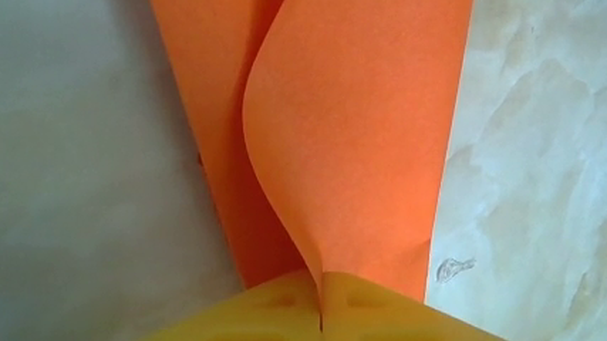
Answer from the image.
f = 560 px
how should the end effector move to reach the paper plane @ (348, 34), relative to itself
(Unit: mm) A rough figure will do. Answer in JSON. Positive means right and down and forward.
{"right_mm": 4, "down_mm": -41, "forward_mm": 16}
